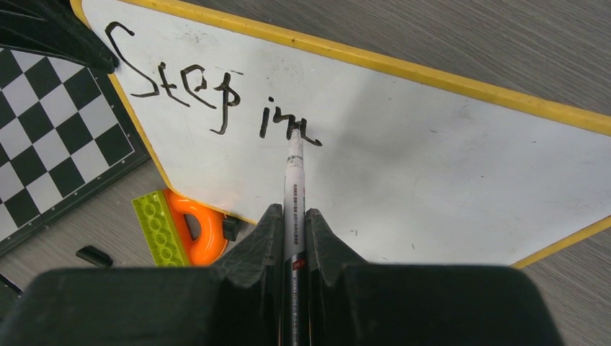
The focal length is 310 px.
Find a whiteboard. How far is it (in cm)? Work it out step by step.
Pixel: (452, 179)
Edges: (126, 95), (587, 226)
Size in the image = sqrt((587 - 126)^2 + (226 - 95)^2) = 479 px
Physical size ≈ 28.2 cm
Distance = focal length * physical size / size in the image = 310 * 28.2 / 479 = 18.3 cm
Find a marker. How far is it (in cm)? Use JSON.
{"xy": [295, 318], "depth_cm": 9.4}
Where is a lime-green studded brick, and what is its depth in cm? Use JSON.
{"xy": [151, 208], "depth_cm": 32.2}
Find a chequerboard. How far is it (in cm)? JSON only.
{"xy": [70, 147], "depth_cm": 34.0}
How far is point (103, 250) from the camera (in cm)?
36.7
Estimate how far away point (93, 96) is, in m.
0.332
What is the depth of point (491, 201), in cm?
17.0
